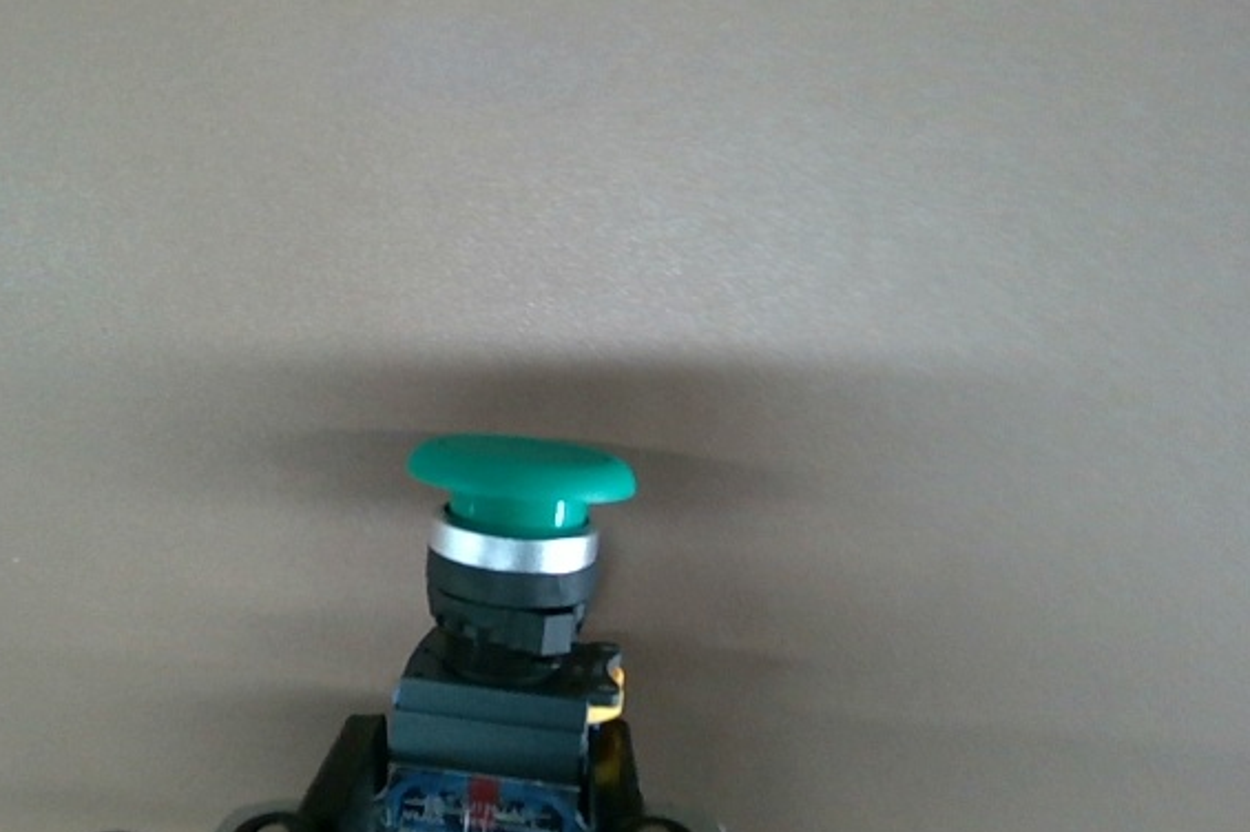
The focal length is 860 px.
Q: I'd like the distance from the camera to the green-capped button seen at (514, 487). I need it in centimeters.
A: Roughly 14.2 centimeters
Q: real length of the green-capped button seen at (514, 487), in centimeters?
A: Roughly 3.6 centimeters
